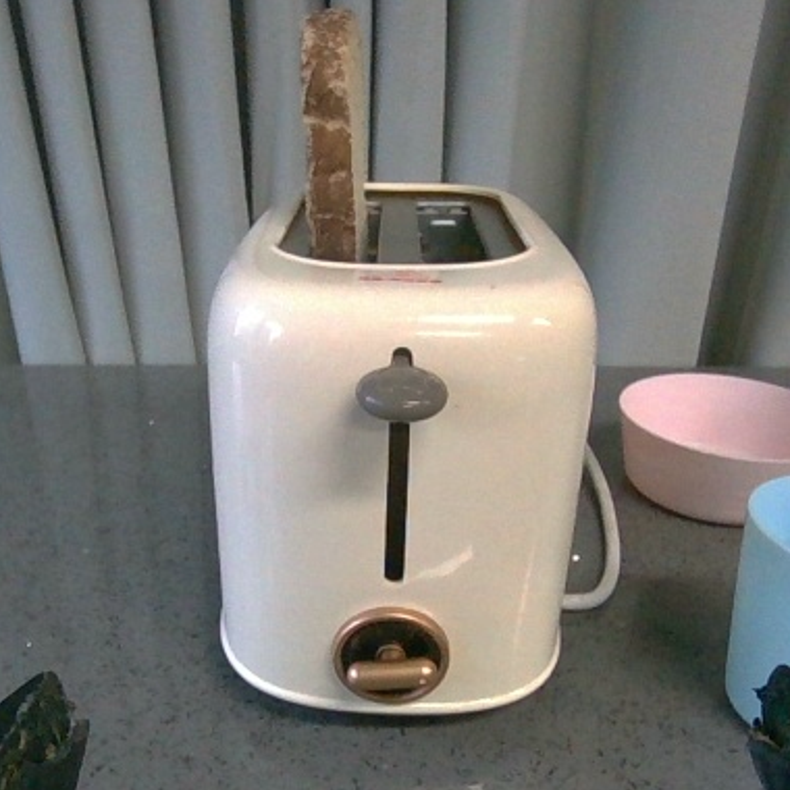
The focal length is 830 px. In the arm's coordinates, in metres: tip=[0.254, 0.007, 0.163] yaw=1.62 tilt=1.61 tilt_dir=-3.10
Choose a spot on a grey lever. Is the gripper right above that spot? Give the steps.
Grey lever: pixel (402, 391)
Where the gripper would land: below the image
Error right in the image ≈ 0.012 m
Error up in the image ≈ 0.124 m
Image right, in the arm's axes = (cos(yaw), sin(yaw)) = (cos(1.62), sin(1.62)) = (-0.049, 0.999)
Image up, in the arm's axes = (-sin(yaw), cos(yaw)) = (-0.999, -0.049)
Move = error right × image right + error up × image up = 0.012 × (-0.049, 0.999) + 0.124 × (-0.999, -0.049) = (-0.124, 0.006) m
New position = tip + move = (0.254, 0.007) + (-0.124, 0.006) = (0.130, 0.013) m
Distance to move = √((-0.124)² + 0.006²) = 0.124 m
Lined up (within 0.02 m)? 0.124 ≥ 0.02, so no
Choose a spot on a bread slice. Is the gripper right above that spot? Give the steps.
Bread slice: pixel (333, 46)
Where the gripper would land: below the image
Error right in the image ≈ -0.006 m
Error up in the image ≈ 0.241 m
Image right, in the arm's axes = (cos(yaw), sin(yaw)) = (cos(1.62), sin(1.62)) = (-0.049, 0.999)
Image up, in the arm's axes = (-sin(yaw), cos(yaw)) = (-0.999, -0.049)
Move = error right × image right + error up × image up = -0.006 × (-0.049, 0.999) + 0.241 × (-0.999, -0.049) = (-0.240, -0.018) m
New position = tip + move = (0.254, 0.007) + (-0.240, -0.018) = (0.014, -0.011) m
Distance to move = √((-0.240)² + (-0.018)²) = 0.241 m
Lined up (within 0.02 m)? 0.241 ≥ 0.02, so no
